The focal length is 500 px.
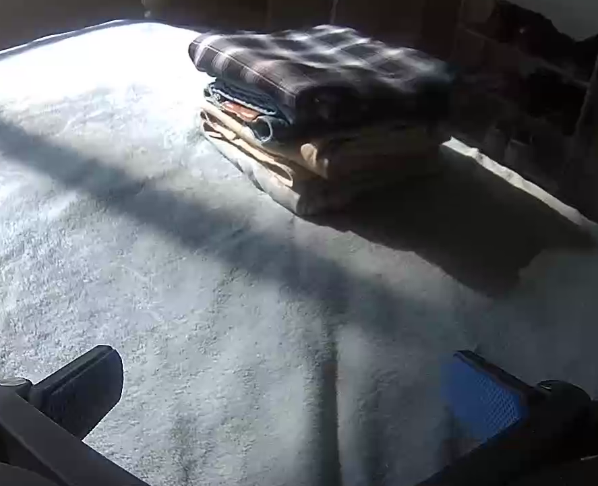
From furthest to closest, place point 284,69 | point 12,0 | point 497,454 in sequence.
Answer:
point 12,0, point 284,69, point 497,454

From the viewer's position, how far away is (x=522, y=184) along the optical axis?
0.702 meters

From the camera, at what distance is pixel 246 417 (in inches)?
15.18

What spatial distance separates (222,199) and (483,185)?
0.364m

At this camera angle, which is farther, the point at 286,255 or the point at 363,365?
the point at 286,255

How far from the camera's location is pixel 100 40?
0.931 metres

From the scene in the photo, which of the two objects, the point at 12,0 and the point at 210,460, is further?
the point at 12,0

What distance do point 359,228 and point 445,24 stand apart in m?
1.142

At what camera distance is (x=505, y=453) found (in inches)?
2.83

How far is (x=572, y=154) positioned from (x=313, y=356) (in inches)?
44.64

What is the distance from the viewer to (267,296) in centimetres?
49.6

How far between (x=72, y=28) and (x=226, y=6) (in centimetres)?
55.0

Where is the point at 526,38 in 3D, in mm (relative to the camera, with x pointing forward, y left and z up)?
(1155, -601, 532)

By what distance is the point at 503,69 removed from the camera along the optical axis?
1390mm

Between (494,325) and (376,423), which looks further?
(494,325)

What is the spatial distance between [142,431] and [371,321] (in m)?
0.235

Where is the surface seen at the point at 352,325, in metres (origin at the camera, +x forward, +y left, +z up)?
(0.476, -0.051, -0.078)

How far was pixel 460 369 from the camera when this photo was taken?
127 millimetres

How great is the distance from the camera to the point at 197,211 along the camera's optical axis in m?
0.581

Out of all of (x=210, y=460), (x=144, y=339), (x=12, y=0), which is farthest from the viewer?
(x=12, y=0)

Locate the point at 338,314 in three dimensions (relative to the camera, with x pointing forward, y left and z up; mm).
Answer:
(485, -38, -69)

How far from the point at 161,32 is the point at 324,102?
65.0 cm

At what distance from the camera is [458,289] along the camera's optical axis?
517mm
